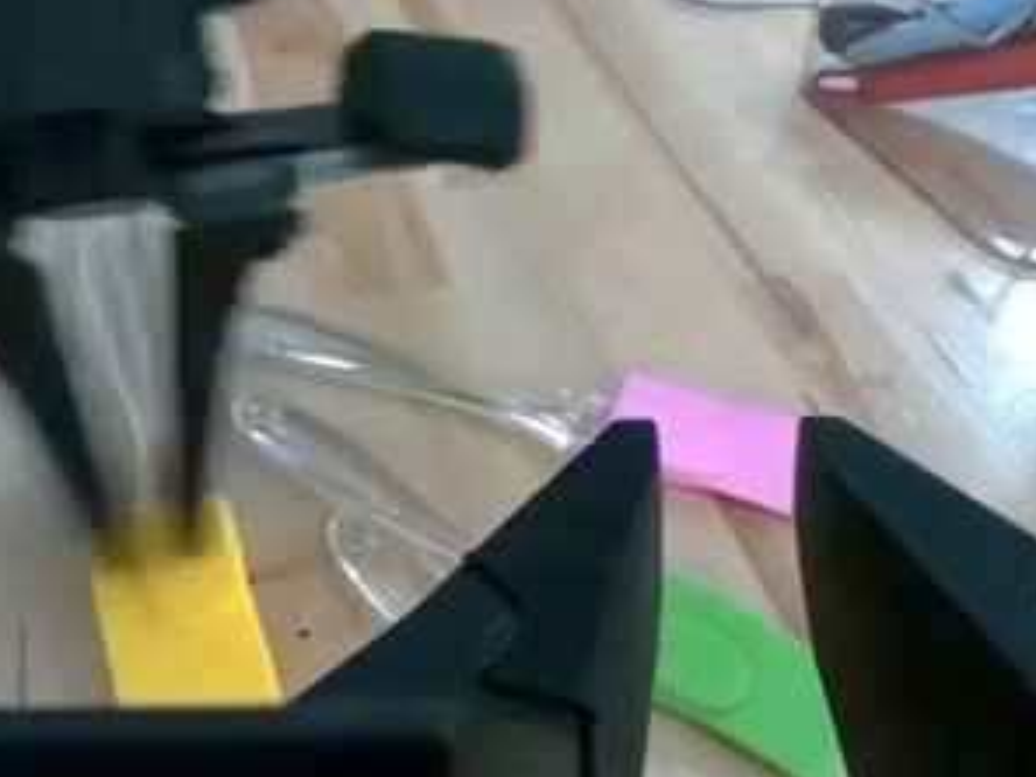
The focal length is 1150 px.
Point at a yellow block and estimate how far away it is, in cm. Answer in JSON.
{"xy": [173, 593], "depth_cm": 24.7}
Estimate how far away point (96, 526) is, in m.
0.246
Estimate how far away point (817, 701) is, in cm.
26.3
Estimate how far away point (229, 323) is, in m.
0.250
